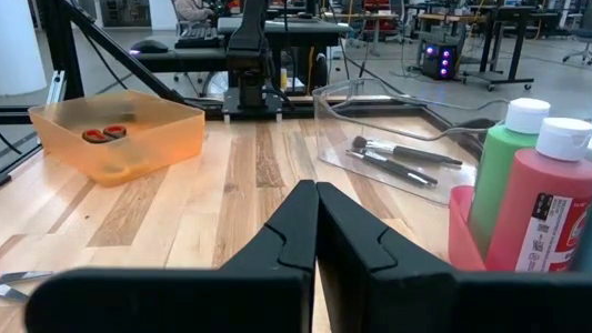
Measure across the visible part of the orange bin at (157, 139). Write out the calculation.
Real span ≈ 26.1 cm
Edge pixels: (47, 150), (203, 122)
Apparent span = √((203 - 47)² + (150 - 122)²) = 158 px
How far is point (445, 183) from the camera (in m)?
0.498
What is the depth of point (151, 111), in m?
0.681
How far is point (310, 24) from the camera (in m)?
1.342
